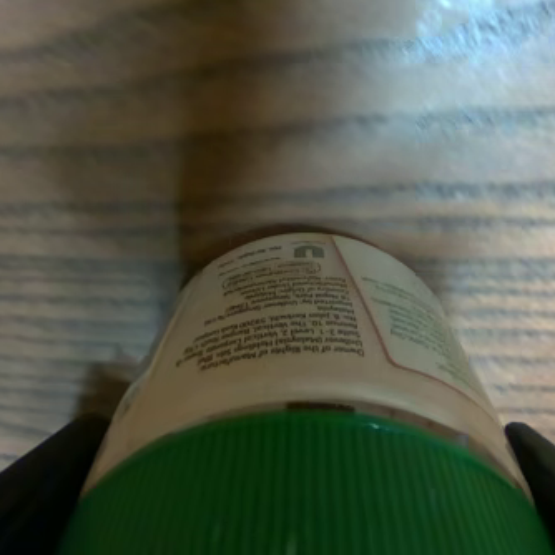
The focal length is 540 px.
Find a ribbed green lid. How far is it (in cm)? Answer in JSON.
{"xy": [281, 482], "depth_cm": 5.7}
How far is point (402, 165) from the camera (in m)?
0.11
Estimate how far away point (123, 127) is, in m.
0.11
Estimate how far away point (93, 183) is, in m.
0.11
